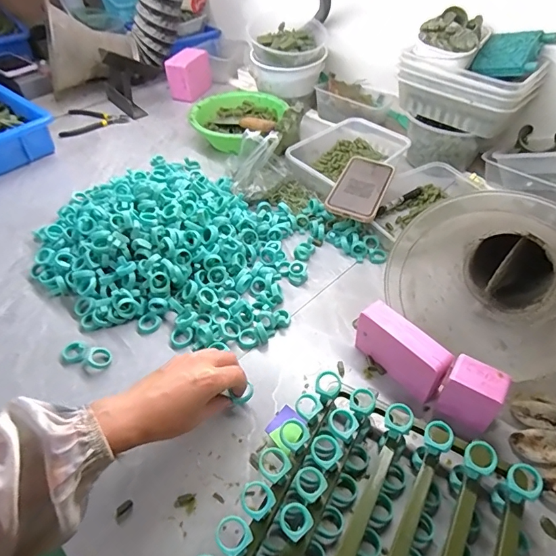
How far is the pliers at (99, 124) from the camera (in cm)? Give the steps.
Edge pixels: (58, 134), (129, 120)
True span parallel to the image plane: about 16.4 cm
Span in pixels = sqrt((129 - 58)^2 + (134 - 120)^2) = 72 px
Focal length: about 420 px
Distance from the camera = focal length * true span / span in pixels = 420 * 16.4 / 72 = 95.7 cm
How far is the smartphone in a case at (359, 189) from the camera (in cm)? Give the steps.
Edge pixels: (371, 159), (346, 217)
True span parallel to the image plane: about 10.2 cm
Span in pixels = sqrt((371 - 346)^2 + (217 - 159)^2) = 63 px
Distance from the camera = focal length * true span / span in pixels = 420 * 10.2 / 63 = 68.0 cm
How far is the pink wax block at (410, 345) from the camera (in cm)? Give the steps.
Edge pixels: (359, 315), (441, 382)
True span parallel to the image plane: about 12.2 cm
Span in pixels = sqrt((441 - 359)^2 + (382 - 315)^2) = 106 px
Distance from the camera = focal length * true span / span in pixels = 420 * 12.2 / 106 = 48.3 cm
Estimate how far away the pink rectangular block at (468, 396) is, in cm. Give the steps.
Edge pixels: (488, 365), (457, 432)
True span parallel to the image plane: about 7.8 cm
Span in pixels = sqrt((488 - 457)^2 + (432 - 365)^2) = 74 px
Distance from the camera = focal length * true span / span in pixels = 420 * 7.8 / 74 = 44.3 cm
